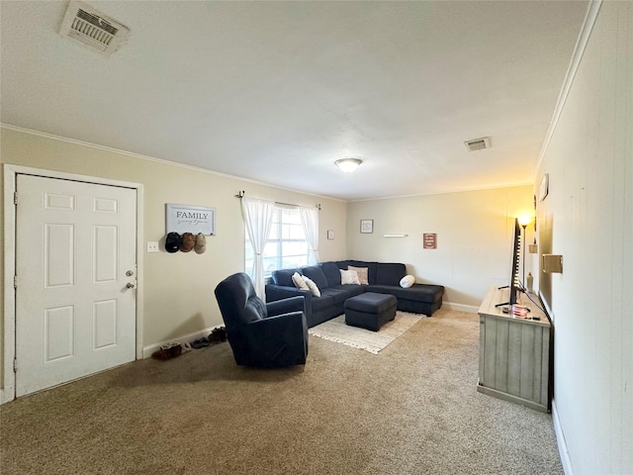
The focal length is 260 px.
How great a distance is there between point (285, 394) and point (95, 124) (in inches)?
114

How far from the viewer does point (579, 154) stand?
1424 mm

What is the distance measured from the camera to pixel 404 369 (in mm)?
2869

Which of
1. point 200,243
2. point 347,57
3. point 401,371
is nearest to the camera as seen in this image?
point 347,57

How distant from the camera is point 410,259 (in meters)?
5.77

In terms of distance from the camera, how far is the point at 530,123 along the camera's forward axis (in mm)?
2201

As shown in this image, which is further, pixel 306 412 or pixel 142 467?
pixel 306 412

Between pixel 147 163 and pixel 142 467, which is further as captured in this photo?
pixel 147 163

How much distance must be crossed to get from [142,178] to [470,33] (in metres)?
3.41

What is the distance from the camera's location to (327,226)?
243 inches

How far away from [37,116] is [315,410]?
3279mm

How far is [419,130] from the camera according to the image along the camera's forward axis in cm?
235

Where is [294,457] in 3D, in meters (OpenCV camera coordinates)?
(-0.14, 1.42, 1.71)

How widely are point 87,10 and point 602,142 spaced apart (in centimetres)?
221

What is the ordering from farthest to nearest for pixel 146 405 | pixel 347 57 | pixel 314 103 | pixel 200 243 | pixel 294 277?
pixel 294 277, pixel 200 243, pixel 146 405, pixel 314 103, pixel 347 57

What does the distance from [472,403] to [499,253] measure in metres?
3.35

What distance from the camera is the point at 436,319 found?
4.61 metres

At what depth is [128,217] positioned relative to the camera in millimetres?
3041

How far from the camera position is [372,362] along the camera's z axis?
3018 mm

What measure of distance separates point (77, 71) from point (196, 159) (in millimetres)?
1735

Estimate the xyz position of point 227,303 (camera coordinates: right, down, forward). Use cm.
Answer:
(-92, 69, 276)

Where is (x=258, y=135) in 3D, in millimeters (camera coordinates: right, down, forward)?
(-544, -962, 2488)

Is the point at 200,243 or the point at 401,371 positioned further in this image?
the point at 200,243
